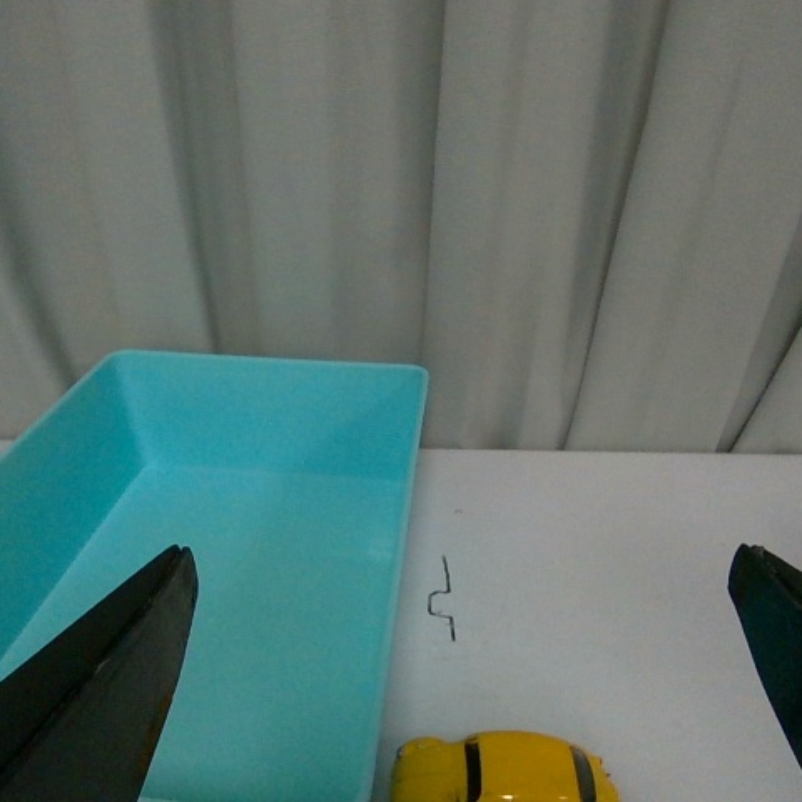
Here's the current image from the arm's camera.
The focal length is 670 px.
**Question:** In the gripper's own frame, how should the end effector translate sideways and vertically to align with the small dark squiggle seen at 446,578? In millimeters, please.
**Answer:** Right 28mm / down 258mm

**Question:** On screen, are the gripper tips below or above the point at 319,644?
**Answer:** Above

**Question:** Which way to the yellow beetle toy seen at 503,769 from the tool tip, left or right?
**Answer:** Right

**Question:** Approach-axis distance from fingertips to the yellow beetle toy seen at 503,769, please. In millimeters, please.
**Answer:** Approximately 103mm

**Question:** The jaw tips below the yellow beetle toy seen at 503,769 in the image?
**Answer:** No

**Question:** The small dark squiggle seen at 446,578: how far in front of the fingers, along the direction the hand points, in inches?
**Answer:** Approximately 10.2in

